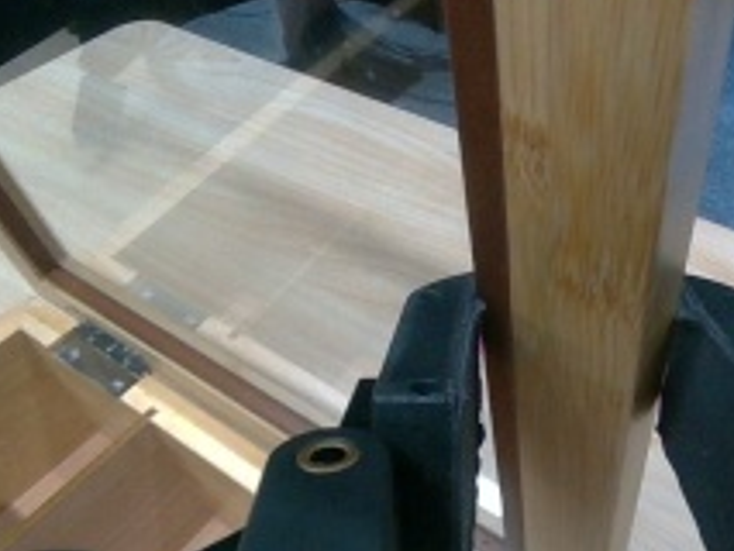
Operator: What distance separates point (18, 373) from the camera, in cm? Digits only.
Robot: 28.7
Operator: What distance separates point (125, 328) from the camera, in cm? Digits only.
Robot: 27.6
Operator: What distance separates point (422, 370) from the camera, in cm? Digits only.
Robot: 7.7
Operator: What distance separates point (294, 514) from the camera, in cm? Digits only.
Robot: 6.2
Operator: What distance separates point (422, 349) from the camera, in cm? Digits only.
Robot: 8.2
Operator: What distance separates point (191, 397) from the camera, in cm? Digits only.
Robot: 24.7
